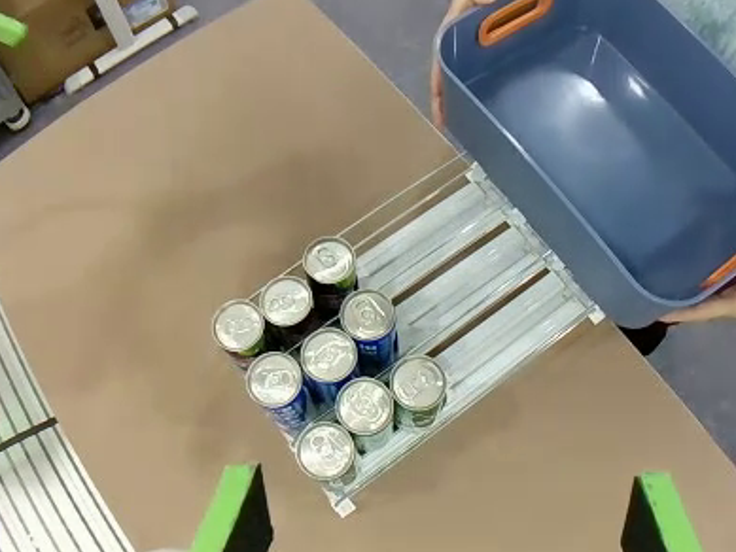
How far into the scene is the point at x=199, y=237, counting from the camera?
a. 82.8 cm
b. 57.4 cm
a
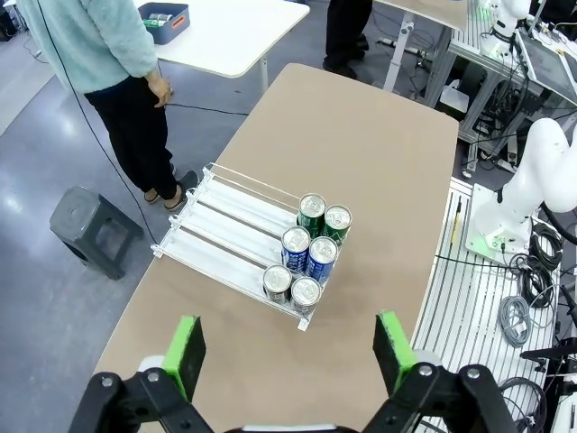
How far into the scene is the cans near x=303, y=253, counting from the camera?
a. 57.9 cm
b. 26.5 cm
a
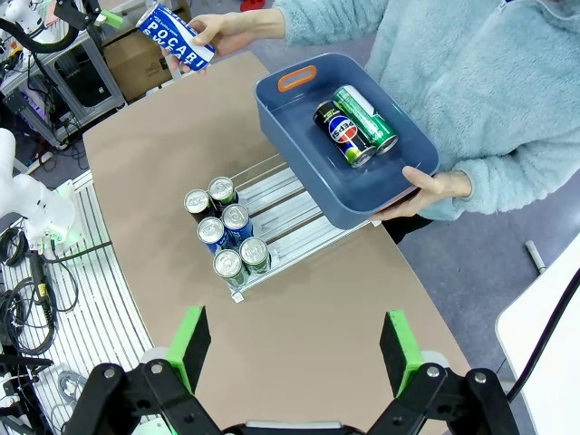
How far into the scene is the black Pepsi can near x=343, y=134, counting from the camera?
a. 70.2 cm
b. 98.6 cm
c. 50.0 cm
c
